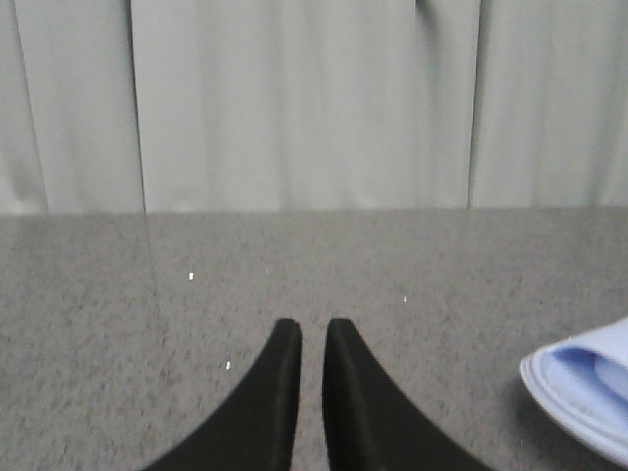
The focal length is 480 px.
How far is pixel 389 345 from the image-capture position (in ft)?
1.190

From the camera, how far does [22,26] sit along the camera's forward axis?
1.766 feet

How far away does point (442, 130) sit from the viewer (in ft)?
2.098

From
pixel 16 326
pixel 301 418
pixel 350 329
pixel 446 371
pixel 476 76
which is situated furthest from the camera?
pixel 476 76

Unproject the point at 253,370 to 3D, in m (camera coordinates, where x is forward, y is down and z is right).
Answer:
(0.087, 0.028, -0.011)

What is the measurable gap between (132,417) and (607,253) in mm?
496

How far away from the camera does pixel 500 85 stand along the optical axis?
617 mm

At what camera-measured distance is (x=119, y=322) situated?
0.389m

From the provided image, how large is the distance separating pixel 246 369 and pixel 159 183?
35.6 centimetres

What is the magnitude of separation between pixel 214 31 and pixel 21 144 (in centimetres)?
27.0

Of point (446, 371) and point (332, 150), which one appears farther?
point (332, 150)

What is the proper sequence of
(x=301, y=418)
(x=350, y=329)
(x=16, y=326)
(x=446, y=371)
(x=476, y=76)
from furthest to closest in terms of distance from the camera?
(x=476, y=76), (x=16, y=326), (x=446, y=371), (x=301, y=418), (x=350, y=329)

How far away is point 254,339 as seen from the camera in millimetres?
368

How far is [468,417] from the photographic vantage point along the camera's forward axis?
0.293m

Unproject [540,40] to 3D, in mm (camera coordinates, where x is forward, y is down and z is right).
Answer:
(611, -219, 282)

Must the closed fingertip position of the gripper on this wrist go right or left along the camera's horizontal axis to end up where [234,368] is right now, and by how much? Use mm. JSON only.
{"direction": "left", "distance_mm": 55}

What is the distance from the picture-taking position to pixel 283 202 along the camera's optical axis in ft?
2.153

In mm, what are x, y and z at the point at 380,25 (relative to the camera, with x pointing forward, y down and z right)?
(586, -230, 79)

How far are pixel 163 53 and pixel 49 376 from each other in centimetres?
38.2

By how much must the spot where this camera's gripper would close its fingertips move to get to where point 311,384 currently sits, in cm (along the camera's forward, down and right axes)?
(20.4, 7.8, -0.2)

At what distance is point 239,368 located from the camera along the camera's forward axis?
334 mm

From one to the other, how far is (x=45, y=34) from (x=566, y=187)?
27.36 inches

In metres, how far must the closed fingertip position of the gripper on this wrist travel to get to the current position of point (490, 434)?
0.214

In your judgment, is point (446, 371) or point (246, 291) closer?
point (446, 371)

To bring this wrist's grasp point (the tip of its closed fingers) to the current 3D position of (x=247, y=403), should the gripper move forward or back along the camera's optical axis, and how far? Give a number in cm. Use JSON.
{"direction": "back", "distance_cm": 4.0}

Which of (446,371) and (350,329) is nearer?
(350,329)

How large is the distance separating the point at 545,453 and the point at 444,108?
0.453 m
